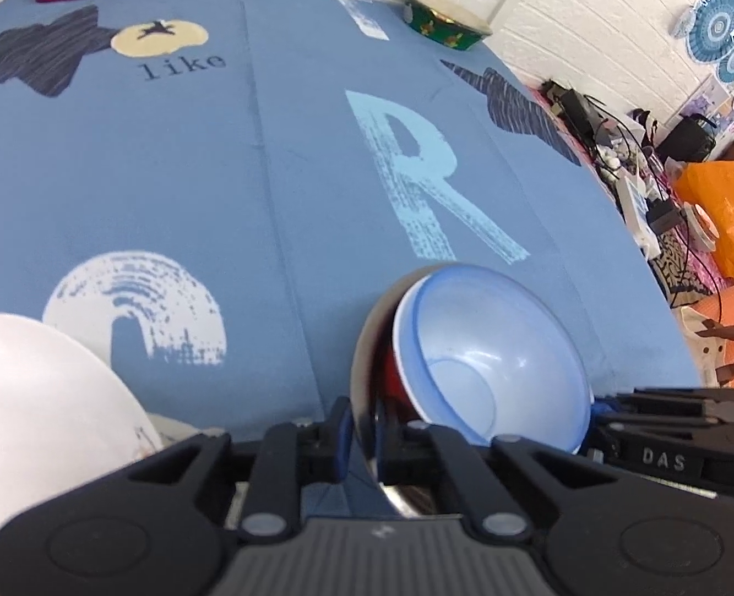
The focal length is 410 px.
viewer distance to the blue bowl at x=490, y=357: 19.6 cm.
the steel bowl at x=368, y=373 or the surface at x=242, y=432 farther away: The surface at x=242, y=432.
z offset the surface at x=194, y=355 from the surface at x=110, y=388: 6.0 cm.
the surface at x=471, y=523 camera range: 5.9 cm.
